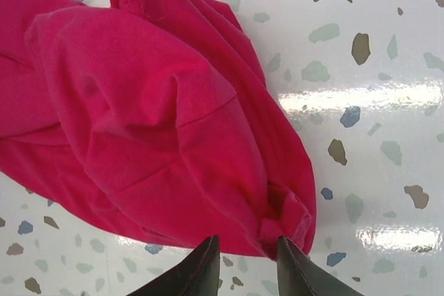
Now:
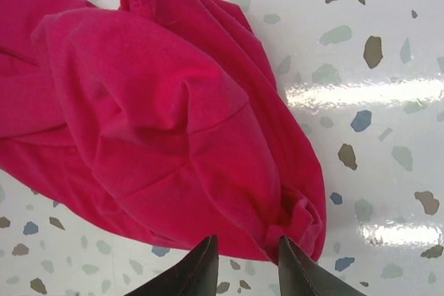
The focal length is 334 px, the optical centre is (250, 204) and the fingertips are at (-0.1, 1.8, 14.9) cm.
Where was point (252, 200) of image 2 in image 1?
[244, 193]
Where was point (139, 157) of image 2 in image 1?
[130, 152]
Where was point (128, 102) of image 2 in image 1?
[116, 98]
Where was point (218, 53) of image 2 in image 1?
[206, 49]
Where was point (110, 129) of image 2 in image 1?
[101, 125]
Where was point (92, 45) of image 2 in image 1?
[82, 41]
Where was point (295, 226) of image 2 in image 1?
[287, 220]
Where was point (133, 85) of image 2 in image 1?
[122, 80]
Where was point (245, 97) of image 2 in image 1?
[233, 92]
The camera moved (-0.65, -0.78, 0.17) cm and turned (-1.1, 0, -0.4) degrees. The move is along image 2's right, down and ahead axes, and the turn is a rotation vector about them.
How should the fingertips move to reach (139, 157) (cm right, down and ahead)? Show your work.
Match in image 1: (130, 152)
Lens distortion: small
With the camera's turn undone = (130, 152) rotated by (1.1, 0, 0.4) degrees = (130, 145)
Disparity in y = 145 - 157 = -12 px
Pixels from centre = 145 - 204 = -59 px
Depth = (focal length * move down - pixels from centre * move ahead) / disparity = (334 * (-0.78) - (-59) * 0.17) / (-12) = (-260.52 - (-10.03)) / (-12) = -250.49 / (-12) = 20.9 cm
Right of the camera = (x - centre x) * depth / focal length = (139 - 250) * 20.9 / 334 = -6.9 cm
Down from the camera = (y - centre y) * depth / focal length = (157 - 204) * 20.9 / 334 = -2.9 cm
From the fingertips = (right, down, depth) - fingertips = (-6.9, -2.9, 20.9) - (-0.1, 1.8, 14.9) = (-6.8, -4.7, 6.0) cm
Is that point where the fingertips would close? no
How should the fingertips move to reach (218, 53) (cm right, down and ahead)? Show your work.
Match in image 1: (206, 49)
Lens distortion: small, but the point shifts too little to triangulate reliably
Depth ~ 19.5 cm
Right of the camera = (x - centre x) * depth / focal length = (218 - 250) * 19.5 / 334 = -1.9 cm
Down from the camera = (y - centre y) * depth / focal length = (53 - 204) * 19.5 / 334 = -8.8 cm
From the fingertips = (right, down, depth) - fingertips = (-1.9, -8.8, 19.5) - (-0.1, 1.8, 14.9) = (-1.8, -10.6, 4.6) cm
Is that point where the fingertips would close? no
